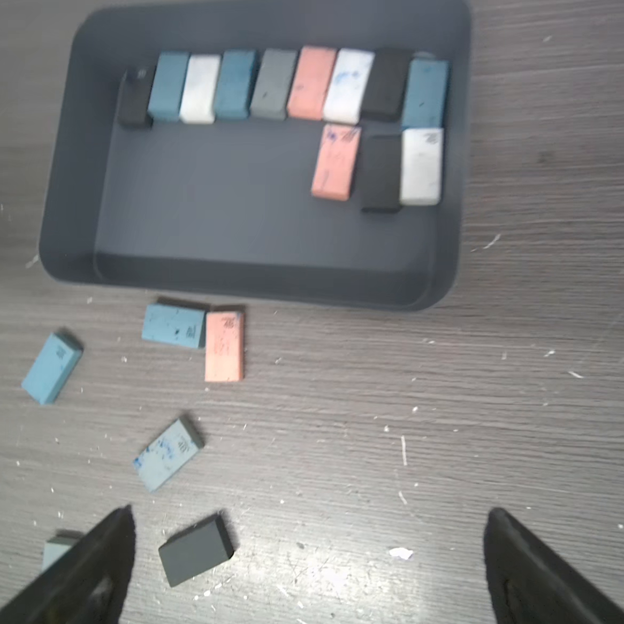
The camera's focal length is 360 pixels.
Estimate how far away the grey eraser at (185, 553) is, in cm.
22.6
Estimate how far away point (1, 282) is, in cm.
29.0
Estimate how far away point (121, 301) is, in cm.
27.0
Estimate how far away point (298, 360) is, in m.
0.244
